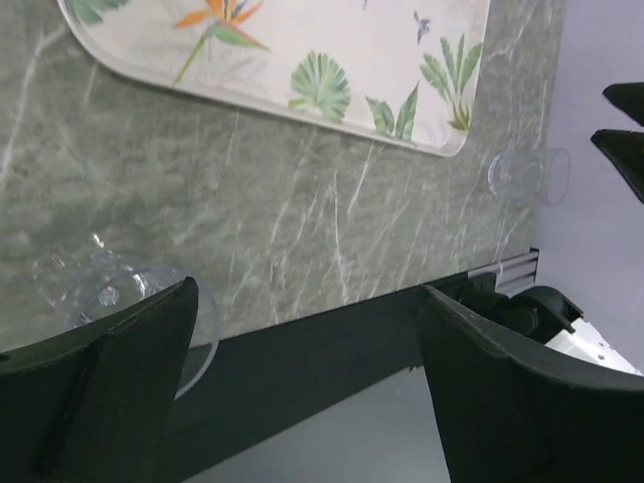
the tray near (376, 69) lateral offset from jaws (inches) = right: 2.3
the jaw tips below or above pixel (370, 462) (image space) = above
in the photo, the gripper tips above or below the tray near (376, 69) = below
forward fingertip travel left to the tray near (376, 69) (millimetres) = 306
